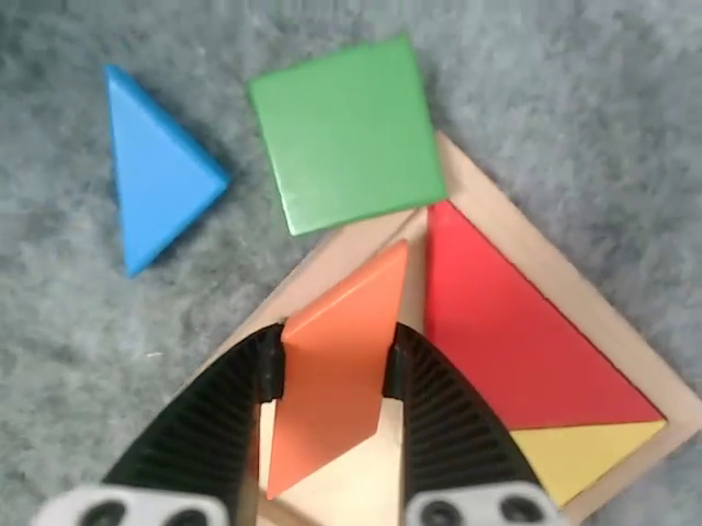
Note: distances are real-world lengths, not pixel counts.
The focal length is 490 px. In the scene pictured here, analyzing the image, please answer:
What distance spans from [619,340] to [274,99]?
0.109 metres

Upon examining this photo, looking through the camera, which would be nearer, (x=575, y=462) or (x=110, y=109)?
(x=110, y=109)

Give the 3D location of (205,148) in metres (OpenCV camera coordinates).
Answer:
(-0.038, -0.028, 0.119)

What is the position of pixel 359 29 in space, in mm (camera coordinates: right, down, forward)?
(-1, -54, 113)

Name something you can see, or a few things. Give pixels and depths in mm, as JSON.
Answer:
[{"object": "green square", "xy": [344, 133], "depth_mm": 108}, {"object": "tray", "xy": [548, 275], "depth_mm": 128}, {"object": "orange parallelogram", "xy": [349, 296], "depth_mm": 112}]

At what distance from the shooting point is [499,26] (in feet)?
0.380

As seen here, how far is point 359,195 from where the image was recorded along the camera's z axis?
0.366ft

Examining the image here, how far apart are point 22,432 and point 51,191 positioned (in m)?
0.072

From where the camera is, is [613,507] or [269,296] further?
[613,507]

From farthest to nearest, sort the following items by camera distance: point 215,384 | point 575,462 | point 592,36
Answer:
point 575,462, point 592,36, point 215,384

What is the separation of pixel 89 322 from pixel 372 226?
7.9 centimetres

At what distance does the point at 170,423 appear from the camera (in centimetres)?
8.7

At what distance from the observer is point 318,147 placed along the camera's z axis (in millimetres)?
108

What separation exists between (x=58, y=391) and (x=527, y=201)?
13.7cm

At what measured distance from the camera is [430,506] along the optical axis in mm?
75

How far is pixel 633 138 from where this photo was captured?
12.7 centimetres

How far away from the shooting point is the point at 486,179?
0.118 m

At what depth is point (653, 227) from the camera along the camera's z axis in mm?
136
